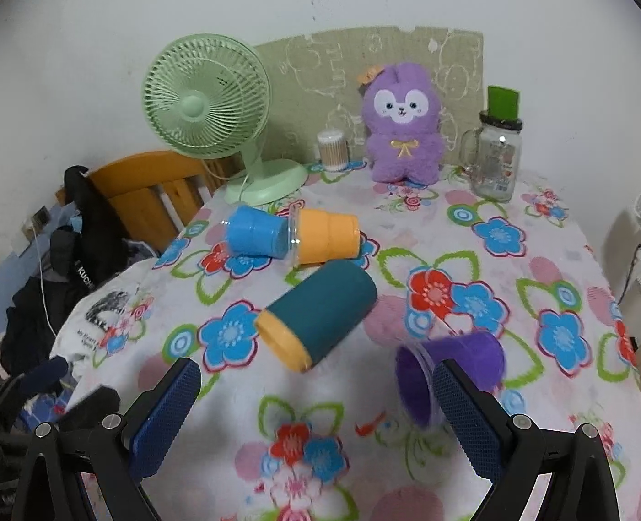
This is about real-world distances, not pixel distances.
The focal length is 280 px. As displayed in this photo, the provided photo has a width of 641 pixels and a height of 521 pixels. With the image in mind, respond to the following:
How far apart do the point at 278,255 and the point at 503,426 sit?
32.8cm

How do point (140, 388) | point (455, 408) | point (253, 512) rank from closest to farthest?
point (455, 408) < point (253, 512) < point (140, 388)

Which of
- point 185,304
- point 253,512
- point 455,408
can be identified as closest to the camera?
point 455,408

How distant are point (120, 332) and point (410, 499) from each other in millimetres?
408

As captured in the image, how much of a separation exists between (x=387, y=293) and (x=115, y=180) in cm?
88.6

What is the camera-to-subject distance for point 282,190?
505 millimetres

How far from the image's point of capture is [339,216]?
12.82 inches

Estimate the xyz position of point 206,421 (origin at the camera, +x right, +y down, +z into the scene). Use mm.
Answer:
(-109, 152, 220)

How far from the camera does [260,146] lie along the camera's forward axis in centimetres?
49.6

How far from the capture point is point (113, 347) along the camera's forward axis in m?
0.30

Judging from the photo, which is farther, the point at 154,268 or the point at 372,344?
the point at 154,268

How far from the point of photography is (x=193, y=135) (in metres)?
0.38

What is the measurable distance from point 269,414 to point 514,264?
0.33 m

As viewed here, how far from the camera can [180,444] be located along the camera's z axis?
203mm

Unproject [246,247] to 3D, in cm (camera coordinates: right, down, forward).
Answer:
(-9.6, -1.8, 35.9)

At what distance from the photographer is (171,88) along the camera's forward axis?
322mm

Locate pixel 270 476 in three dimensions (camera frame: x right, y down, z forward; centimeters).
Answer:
(-4.1, 17.5, 17.7)

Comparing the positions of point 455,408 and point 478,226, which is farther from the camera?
point 478,226

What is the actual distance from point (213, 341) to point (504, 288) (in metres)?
0.34

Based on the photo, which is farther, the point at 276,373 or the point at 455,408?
the point at 276,373

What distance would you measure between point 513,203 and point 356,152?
0.33m

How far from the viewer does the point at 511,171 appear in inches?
13.71

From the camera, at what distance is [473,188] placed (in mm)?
419
